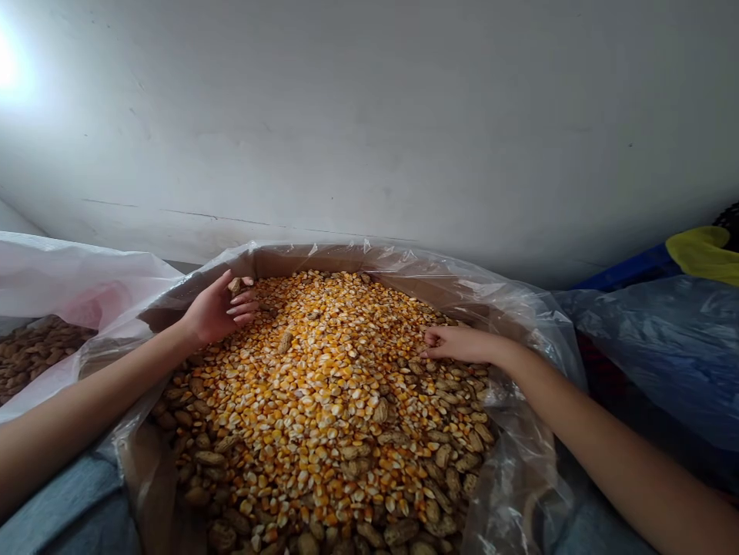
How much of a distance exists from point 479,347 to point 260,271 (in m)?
0.34

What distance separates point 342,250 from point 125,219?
0.44 meters

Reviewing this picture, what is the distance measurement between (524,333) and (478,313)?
9.5 centimetres

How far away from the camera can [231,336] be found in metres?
0.32

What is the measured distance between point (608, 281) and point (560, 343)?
0.21 m

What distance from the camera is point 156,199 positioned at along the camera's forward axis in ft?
1.15

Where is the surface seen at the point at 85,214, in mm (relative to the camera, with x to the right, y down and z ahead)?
(-567, -169, 375)

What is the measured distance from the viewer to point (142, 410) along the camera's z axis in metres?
0.18

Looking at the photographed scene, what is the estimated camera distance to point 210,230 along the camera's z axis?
41.4 centimetres

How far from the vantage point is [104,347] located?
0.21 meters

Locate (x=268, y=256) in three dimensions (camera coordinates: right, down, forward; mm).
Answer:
(-158, -45, 356)

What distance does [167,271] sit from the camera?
1.097 feet

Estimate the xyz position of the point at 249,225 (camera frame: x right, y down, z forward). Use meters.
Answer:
(-0.218, -0.127, 0.405)

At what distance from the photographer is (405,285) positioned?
456 millimetres

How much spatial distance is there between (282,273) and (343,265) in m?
0.11

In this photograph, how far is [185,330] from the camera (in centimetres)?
23.5

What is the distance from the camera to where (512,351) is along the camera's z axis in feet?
0.93

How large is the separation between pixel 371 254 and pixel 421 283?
107mm
